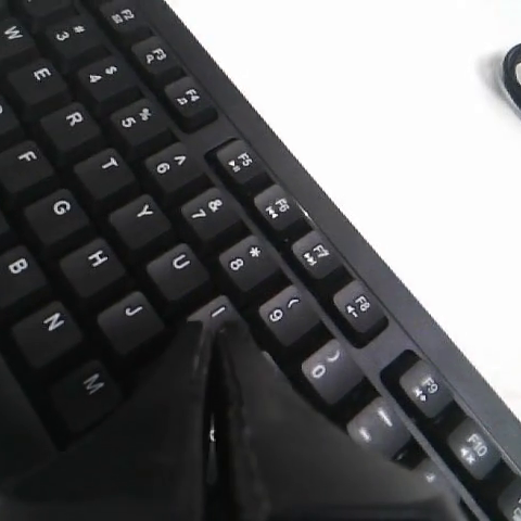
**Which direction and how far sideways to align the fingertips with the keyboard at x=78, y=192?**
3.8 centimeters left.

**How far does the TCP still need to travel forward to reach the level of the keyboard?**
5.3 centimeters.

